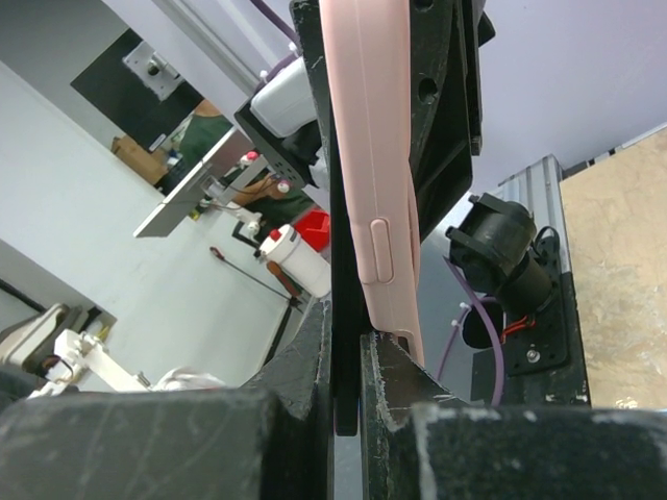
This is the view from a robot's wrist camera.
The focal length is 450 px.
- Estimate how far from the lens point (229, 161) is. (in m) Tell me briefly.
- 1.23 metres or so.
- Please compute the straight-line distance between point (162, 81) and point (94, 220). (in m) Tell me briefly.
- I'd say 1.83 metres.
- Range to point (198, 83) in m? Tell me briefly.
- Point (198, 83) sits about 1.03 metres away.
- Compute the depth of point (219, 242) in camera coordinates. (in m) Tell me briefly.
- The depth is 3.20 metres.
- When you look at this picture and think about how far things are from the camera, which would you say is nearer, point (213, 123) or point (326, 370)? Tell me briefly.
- It's point (326, 370).
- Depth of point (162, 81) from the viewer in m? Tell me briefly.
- Estimated at 1.12 metres.
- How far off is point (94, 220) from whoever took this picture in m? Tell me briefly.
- Approximately 2.66 metres.
